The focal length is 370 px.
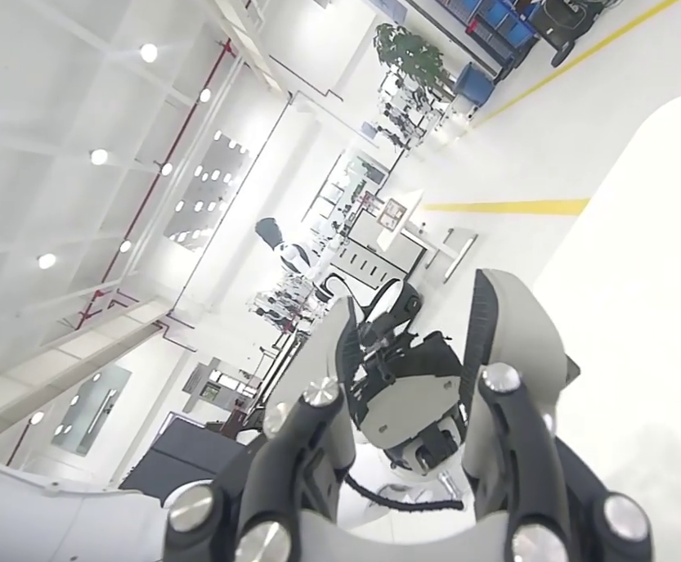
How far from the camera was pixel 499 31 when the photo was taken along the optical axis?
3961 millimetres

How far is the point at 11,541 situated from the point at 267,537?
437 millimetres

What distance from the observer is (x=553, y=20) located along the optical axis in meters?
3.012

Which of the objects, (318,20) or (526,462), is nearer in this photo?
(526,462)

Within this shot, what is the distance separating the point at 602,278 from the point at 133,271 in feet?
26.454

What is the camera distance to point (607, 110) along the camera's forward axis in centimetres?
197.3

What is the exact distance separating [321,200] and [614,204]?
20.976 feet

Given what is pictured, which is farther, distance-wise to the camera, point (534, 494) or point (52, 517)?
point (52, 517)

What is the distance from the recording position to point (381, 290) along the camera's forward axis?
10.365 ft

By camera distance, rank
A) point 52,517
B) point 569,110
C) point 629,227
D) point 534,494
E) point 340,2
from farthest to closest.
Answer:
point 340,2 → point 569,110 → point 629,227 → point 52,517 → point 534,494

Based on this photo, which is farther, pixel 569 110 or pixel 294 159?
pixel 294 159

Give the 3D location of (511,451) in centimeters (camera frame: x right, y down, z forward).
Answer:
(3.4, 3.4, 6.6)

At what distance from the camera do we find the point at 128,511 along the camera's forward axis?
0.402 m

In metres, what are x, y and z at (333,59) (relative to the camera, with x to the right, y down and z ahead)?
(-0.039, -3.740, 6.458)

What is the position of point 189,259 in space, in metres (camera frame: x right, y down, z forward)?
(-2.665, -0.362, 7.374)

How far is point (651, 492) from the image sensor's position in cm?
28.0

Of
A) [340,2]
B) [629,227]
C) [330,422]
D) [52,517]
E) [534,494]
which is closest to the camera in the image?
[534,494]

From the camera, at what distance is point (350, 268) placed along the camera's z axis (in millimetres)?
3728

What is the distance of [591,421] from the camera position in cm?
37.2

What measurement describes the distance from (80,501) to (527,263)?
204.9 centimetres

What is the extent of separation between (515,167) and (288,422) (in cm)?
322.6

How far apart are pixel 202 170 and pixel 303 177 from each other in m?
1.751

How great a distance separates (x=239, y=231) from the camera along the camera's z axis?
7.133m
